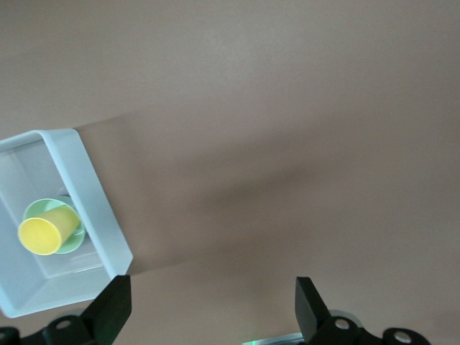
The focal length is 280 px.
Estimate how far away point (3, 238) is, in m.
0.595
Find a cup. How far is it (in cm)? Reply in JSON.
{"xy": [42, 233], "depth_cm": 50.6}
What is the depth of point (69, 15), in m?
0.473
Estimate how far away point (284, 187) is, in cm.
54.9
